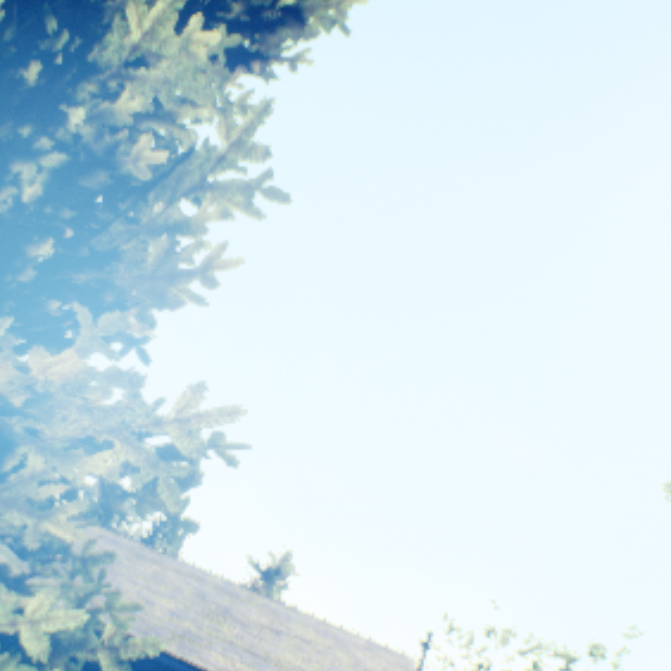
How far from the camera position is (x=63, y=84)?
7.50 metres

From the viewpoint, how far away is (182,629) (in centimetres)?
934

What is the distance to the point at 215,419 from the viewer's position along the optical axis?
6589mm

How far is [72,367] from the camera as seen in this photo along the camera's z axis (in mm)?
6417

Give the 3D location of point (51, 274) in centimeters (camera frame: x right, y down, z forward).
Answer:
(-338, -71, 860)

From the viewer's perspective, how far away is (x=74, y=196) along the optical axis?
22.8 feet

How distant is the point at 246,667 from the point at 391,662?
4999 mm

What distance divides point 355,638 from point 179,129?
31.7 ft

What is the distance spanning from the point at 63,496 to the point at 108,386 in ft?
4.95

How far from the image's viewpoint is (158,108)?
29.8ft

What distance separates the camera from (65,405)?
6.66m

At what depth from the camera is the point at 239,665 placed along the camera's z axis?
881 cm

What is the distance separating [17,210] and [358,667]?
8384 mm

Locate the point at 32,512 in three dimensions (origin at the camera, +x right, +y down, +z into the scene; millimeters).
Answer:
(-2622, 1540, 6178)

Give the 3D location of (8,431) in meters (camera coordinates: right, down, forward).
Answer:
(-3.10, 0.92, 6.75)

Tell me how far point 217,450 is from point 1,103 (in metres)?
4.22
